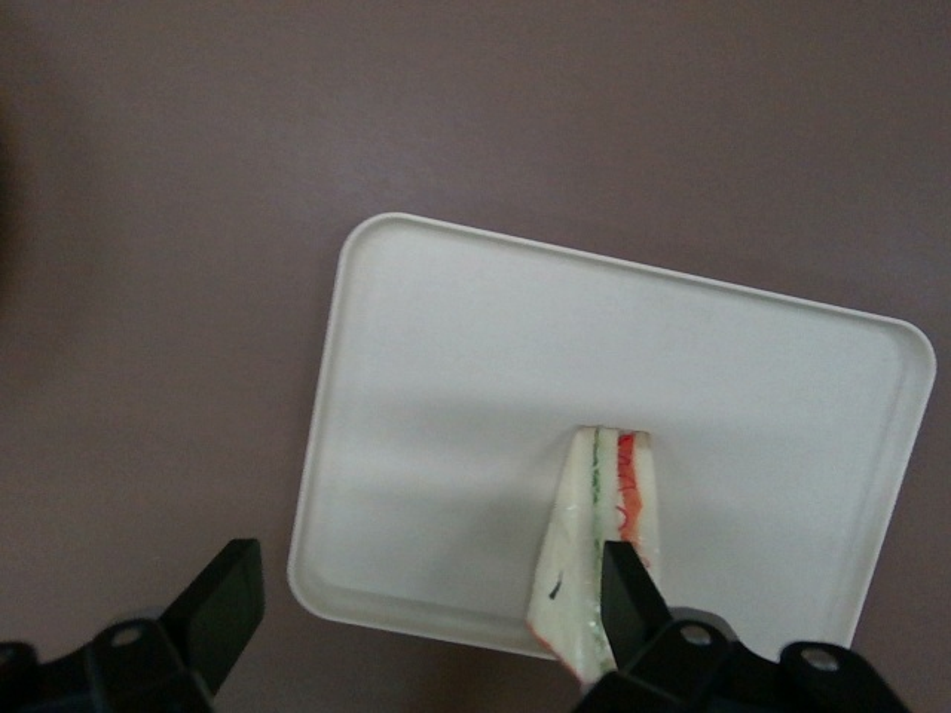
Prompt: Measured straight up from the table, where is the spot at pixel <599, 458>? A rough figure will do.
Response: 17 millimeters

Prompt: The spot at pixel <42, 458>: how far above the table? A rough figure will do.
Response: 0 millimeters

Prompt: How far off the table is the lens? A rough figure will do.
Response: 360 millimeters

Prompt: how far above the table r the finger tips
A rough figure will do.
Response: 205 millimeters

